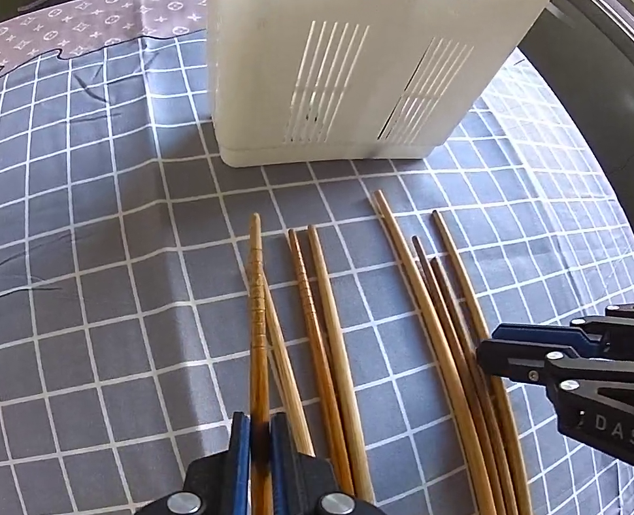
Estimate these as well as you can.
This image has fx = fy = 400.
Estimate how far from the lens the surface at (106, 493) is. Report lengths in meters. 0.128 meters
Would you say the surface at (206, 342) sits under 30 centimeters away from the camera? Yes
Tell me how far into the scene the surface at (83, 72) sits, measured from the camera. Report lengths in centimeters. 22.4 centimeters
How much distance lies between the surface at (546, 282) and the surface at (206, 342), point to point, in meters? 0.213 meters
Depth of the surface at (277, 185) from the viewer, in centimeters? 21.2 centimeters
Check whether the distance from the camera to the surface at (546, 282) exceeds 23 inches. No
